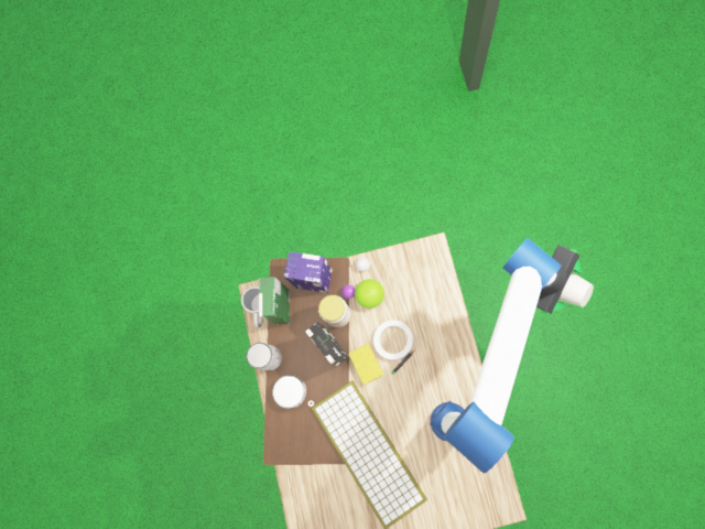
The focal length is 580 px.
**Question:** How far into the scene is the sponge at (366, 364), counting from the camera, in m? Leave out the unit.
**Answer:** 1.53

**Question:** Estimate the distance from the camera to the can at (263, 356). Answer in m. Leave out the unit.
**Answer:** 1.47

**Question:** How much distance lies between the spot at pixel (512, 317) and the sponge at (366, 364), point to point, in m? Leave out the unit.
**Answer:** 0.62

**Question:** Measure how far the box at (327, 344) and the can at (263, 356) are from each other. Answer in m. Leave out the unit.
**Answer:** 0.18

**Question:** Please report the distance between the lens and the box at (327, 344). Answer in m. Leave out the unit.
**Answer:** 1.40

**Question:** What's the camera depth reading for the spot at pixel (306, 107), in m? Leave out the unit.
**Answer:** 2.66

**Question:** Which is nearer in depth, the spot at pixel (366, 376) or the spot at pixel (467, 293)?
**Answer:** spot at pixel (366, 376)

